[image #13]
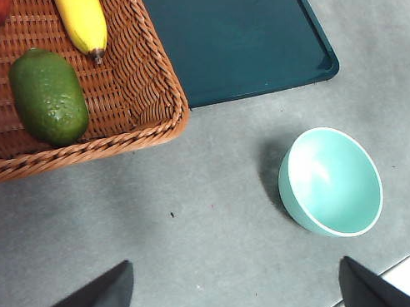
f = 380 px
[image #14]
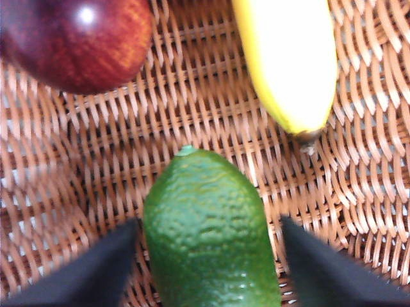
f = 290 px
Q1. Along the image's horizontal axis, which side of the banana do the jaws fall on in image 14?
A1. left

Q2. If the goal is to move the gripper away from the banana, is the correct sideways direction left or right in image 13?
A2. right

